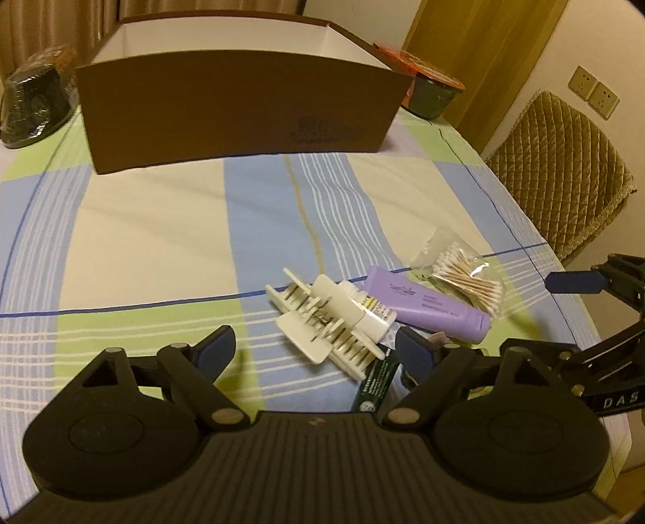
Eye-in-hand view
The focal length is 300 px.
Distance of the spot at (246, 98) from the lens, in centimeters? 23.7 cm
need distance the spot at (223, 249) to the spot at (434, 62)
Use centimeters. 67.1 cm
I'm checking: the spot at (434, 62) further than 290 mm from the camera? Yes
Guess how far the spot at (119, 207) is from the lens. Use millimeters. 217 mm
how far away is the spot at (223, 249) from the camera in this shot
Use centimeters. 22.3 cm
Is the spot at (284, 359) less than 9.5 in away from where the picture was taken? Yes
